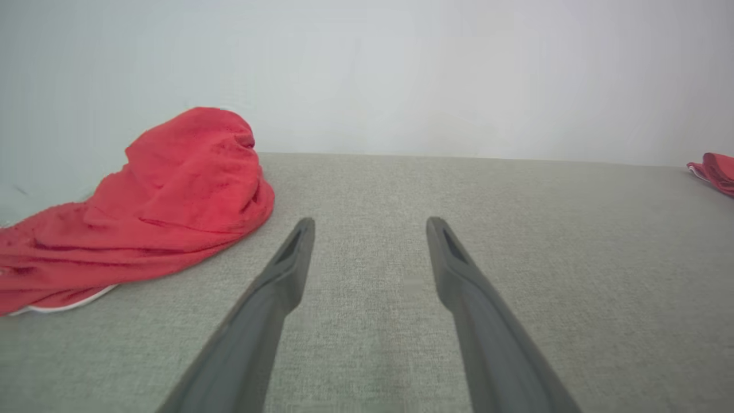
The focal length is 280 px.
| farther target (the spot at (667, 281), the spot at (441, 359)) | The spot at (667, 281). |
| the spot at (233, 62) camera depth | 0.483 m. |
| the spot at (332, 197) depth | 0.287 m. |
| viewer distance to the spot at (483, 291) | 0.075 m. |
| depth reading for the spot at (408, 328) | 0.173 m. |
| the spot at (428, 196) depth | 0.294 m. |
